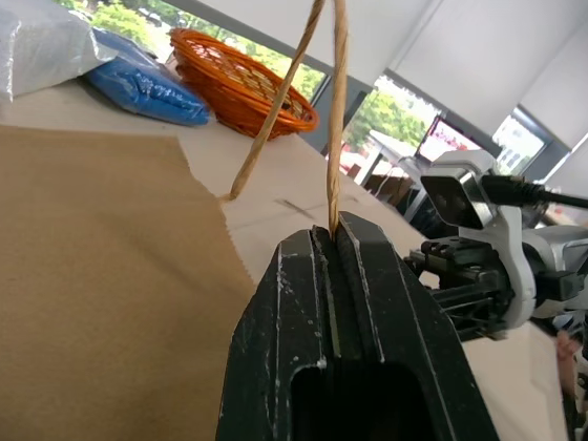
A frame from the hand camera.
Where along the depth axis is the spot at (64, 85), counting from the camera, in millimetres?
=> about 451 millimetres
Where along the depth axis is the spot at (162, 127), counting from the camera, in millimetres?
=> about 502 millimetres
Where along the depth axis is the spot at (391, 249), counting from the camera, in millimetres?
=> about 74 millimetres
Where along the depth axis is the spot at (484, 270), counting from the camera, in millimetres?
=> about 247 millimetres
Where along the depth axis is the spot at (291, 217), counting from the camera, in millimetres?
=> about 484 millimetres
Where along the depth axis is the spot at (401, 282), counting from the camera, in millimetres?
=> about 67 millimetres
